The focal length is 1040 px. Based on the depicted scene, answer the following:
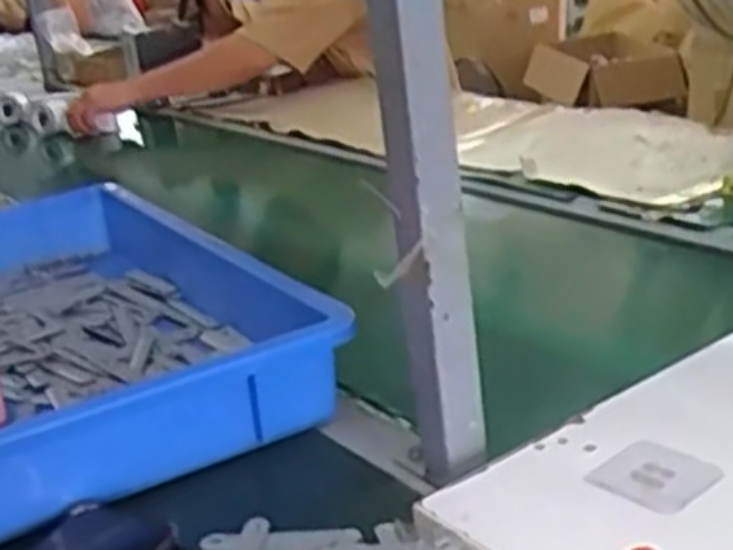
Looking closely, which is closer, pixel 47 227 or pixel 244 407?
pixel 244 407

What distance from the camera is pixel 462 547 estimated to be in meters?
0.529

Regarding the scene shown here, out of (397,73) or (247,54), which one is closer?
(397,73)

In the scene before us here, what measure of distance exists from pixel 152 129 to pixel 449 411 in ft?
5.073

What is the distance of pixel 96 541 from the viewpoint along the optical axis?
658mm

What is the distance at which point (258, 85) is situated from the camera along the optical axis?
2.037 m

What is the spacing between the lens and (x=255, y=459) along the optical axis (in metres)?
0.710

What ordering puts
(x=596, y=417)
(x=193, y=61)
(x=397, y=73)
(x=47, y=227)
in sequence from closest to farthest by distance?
(x=397, y=73)
(x=596, y=417)
(x=47, y=227)
(x=193, y=61)

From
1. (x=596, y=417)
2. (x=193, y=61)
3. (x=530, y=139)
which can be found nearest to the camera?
(x=596, y=417)

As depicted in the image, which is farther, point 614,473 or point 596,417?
point 596,417

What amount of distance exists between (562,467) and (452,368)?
8.3cm

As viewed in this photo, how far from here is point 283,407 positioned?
702 millimetres

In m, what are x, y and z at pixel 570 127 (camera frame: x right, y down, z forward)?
(0.287, -0.208, 1.477)

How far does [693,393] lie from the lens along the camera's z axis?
651 mm

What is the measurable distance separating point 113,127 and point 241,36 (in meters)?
0.306

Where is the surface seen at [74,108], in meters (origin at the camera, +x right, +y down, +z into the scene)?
(-0.562, -0.320, 1.982)

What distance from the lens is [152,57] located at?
2.201 m

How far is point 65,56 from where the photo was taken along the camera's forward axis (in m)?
2.709

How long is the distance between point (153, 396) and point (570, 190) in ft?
2.172

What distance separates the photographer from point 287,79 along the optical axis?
2.035 meters

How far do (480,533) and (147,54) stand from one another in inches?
73.07

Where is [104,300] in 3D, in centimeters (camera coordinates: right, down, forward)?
(-25.5, 2.5, 99.8)

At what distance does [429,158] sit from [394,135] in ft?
0.079
